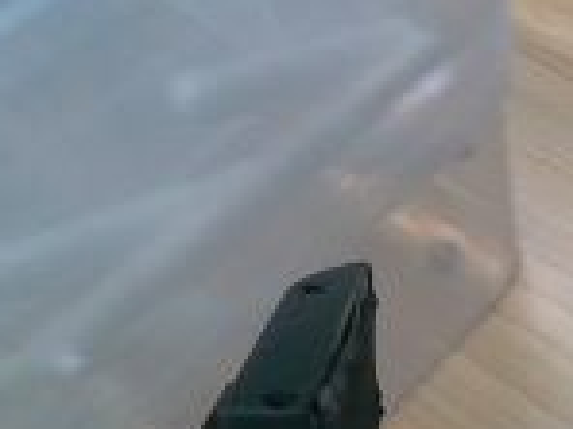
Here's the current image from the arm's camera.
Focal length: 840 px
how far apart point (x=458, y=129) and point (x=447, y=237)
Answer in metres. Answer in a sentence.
My estimate is 0.038 m.
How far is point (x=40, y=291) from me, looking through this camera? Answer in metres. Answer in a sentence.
It's roughly 0.162 m from the lens.
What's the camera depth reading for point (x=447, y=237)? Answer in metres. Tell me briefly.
Somewhere near 0.232 m.
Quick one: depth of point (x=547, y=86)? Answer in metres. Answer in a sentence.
It's about 0.328 m away.
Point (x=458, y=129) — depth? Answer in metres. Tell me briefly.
Roughly 0.206 m from the viewpoint.
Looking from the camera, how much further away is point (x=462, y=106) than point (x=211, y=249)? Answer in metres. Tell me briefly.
by 0.027 m
